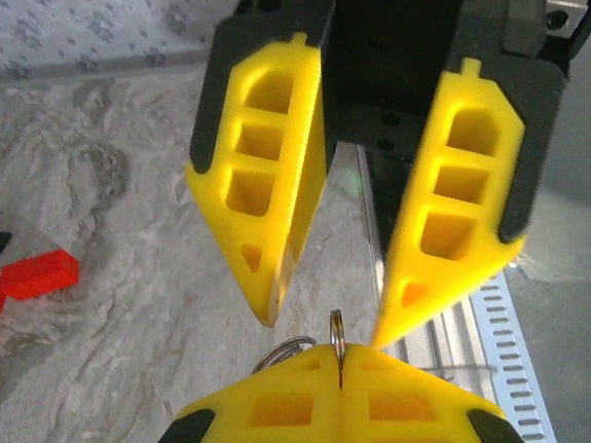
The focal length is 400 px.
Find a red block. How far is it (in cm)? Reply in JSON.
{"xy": [39, 274], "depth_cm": 39.8}
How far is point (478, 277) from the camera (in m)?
0.085
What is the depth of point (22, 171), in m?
0.509
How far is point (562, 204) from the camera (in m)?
0.443
